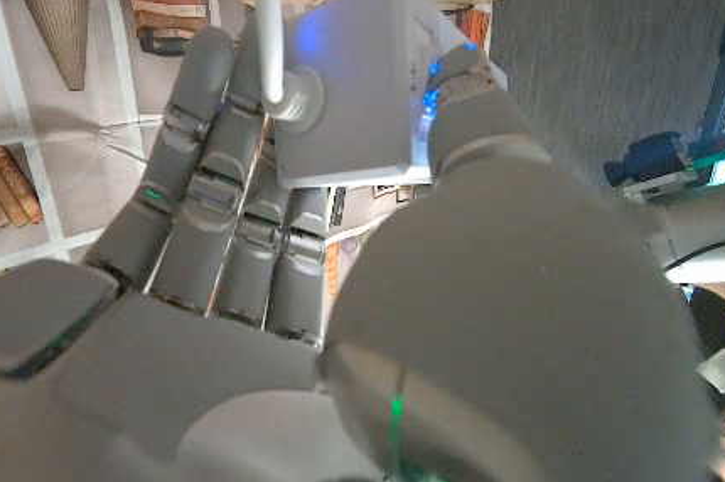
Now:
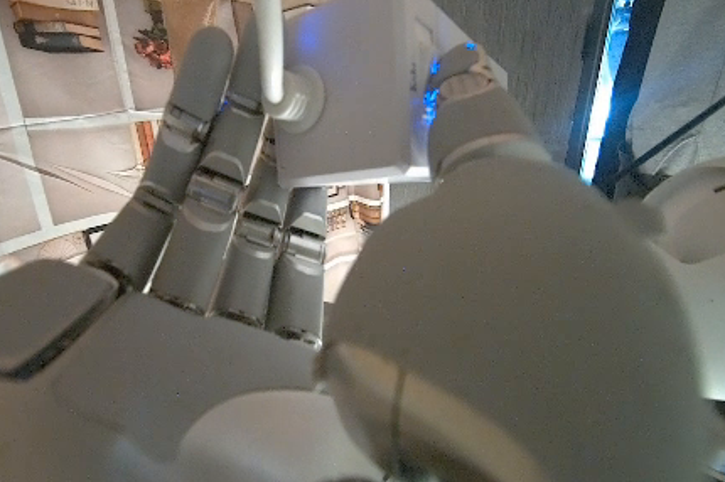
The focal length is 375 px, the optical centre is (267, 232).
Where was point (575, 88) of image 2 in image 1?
[710, 82]
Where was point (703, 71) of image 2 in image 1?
out of view
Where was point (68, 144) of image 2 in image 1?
hidden
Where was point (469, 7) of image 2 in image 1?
[574, 1]
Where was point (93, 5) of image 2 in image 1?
[201, 12]
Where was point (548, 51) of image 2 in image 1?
[674, 46]
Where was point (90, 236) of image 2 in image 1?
hidden
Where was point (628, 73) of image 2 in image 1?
out of view
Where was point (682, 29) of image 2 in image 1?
out of view
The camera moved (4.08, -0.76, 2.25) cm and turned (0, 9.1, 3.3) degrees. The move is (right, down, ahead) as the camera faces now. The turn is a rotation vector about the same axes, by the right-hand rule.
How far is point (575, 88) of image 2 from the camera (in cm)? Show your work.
Same point in image 1: (710, 82)
Lens distortion: small, but non-square pixels can throw off triangulation
Depth by eye ~ 156.3 cm
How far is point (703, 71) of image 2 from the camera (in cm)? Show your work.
Same point in image 1: out of view, so can't triangulate
Depth by eye ~ 100.5 cm
